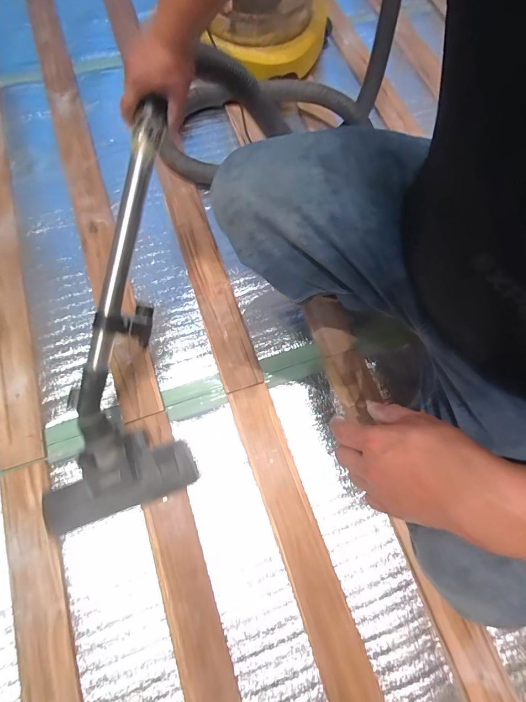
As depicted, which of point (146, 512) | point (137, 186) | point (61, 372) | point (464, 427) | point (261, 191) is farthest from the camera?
point (61, 372)

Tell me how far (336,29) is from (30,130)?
0.95 metres

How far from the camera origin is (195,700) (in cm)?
51.5

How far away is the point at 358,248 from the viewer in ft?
1.33

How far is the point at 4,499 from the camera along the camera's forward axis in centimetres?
60.9

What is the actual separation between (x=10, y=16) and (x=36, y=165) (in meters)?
0.57

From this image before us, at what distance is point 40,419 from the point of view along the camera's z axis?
2.139 feet

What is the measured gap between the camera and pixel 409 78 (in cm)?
100.4

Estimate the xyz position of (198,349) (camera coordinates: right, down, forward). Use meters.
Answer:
(-0.137, -0.004, 0.708)

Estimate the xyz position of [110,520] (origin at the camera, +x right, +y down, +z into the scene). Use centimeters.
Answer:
(-27.0, 30.2, 59.7)

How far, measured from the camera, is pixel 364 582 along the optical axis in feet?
1.92

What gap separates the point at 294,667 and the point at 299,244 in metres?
0.66

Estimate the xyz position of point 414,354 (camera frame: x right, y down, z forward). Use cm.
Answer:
(32.9, 0.7, 73.0)

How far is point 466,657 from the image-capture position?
0.56m

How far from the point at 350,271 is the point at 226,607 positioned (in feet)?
1.90

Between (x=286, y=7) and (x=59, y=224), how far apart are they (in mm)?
795

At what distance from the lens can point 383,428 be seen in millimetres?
290

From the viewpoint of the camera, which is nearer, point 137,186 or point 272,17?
point 137,186

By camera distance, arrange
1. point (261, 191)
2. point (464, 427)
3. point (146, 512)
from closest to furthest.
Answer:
point (464, 427) < point (261, 191) < point (146, 512)

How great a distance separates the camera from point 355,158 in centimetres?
39.3

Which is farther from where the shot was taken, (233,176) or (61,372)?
(61,372)

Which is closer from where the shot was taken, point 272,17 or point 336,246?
point 336,246

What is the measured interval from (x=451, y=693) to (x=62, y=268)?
3.572 ft
